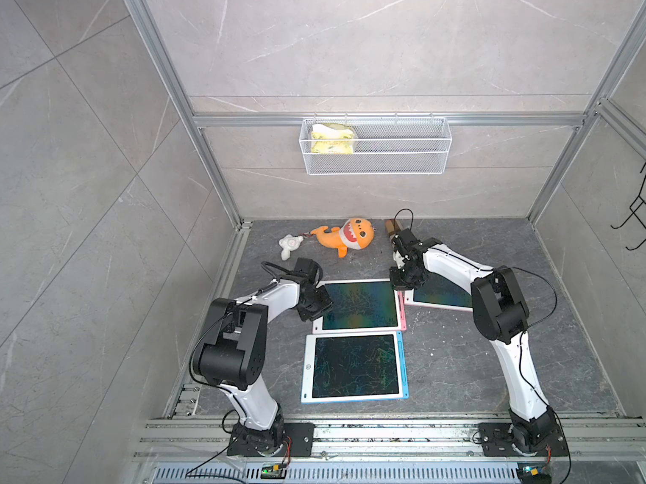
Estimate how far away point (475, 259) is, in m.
1.106
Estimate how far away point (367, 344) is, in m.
0.906
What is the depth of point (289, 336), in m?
0.926
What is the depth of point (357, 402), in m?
0.811
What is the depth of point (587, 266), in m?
0.987
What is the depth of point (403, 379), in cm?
84.0
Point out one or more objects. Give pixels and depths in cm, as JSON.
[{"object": "blue framed writing tablet", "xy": [341, 367], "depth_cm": 86.0}, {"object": "orange shark plush toy", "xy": [355, 233], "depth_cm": 106.9}, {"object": "white small plush toy", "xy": [288, 244], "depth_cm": 110.0}]
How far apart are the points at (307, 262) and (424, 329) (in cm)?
41.4
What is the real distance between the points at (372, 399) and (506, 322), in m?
0.420
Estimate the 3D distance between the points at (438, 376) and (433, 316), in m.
0.180
